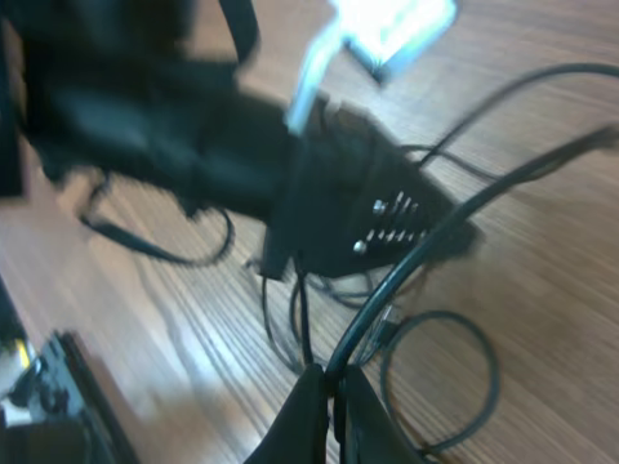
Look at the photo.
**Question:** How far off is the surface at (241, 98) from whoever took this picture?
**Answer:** Approximately 174 millimeters.

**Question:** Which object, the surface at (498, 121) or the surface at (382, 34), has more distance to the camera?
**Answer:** The surface at (498, 121).

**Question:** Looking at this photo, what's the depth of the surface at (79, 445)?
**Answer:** Approximately 390 millimeters.

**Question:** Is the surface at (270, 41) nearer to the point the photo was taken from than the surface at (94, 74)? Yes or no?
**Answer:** No.

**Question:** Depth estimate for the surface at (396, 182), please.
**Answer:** Approximately 171 millimeters.

